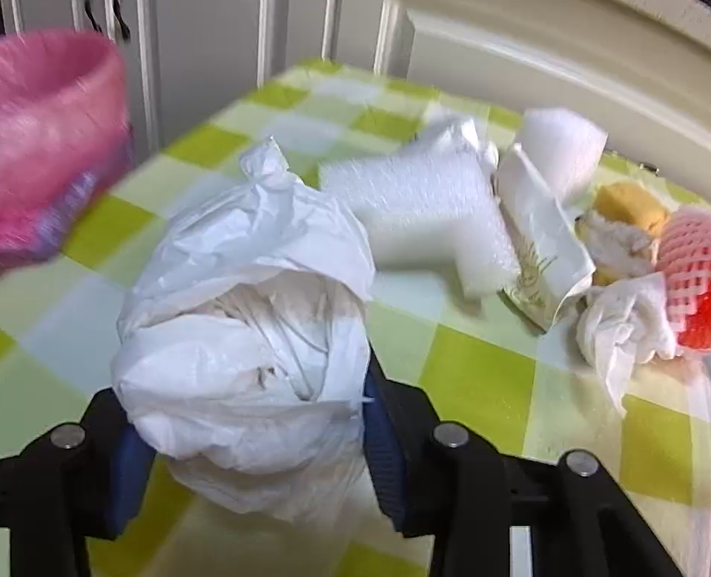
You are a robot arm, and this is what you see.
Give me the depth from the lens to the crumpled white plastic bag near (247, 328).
The crumpled white plastic bag near (247, 328) sits about 8.8 cm away.
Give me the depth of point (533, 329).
Point (533, 329) sits about 23.2 cm away.
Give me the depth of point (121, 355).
Point (121, 355) sits about 7.9 cm away.
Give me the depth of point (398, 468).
Point (398, 468) sits about 7.8 cm away.
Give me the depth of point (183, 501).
Point (183, 501) sits about 14.2 cm away.
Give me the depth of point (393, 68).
Point (393, 68) sits about 49.5 cm away.
